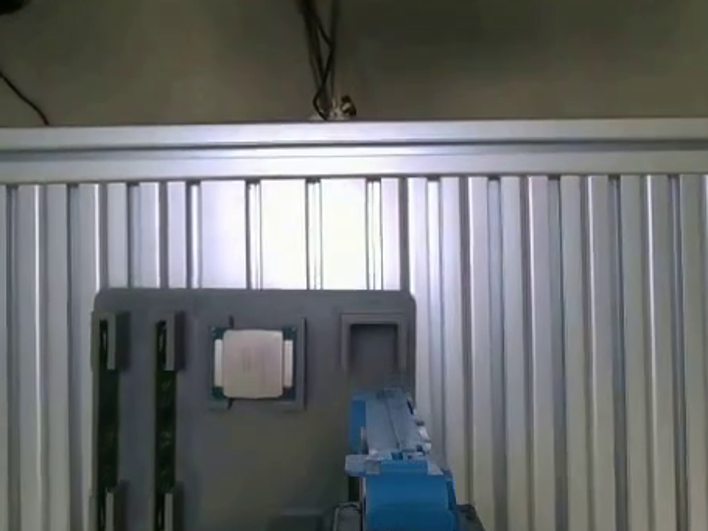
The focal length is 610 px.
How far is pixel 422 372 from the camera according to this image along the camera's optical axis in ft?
1.300

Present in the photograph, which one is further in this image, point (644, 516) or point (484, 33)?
point (484, 33)

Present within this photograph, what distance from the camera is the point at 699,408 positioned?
1.300 feet

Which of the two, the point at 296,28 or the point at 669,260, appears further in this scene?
the point at 296,28

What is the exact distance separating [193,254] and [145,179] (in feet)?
0.192

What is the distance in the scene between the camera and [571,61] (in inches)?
49.82

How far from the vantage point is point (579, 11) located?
127.6 cm

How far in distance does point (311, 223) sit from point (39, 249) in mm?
180

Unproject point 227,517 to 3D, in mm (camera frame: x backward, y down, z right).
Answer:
(-382, 160, -80)

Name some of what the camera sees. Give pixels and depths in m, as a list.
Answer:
- grey fixture [255,433]: 0.385 m

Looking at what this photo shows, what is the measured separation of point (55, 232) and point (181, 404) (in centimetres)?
14.0

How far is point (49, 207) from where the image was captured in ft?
1.316

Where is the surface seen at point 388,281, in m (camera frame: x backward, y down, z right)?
(-0.400, 0.010, 0.022)

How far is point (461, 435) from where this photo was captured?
0.393 metres

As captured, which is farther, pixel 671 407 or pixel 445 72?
pixel 445 72

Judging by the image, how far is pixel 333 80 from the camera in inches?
49.41

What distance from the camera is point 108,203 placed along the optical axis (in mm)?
402

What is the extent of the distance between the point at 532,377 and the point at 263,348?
6.91 inches
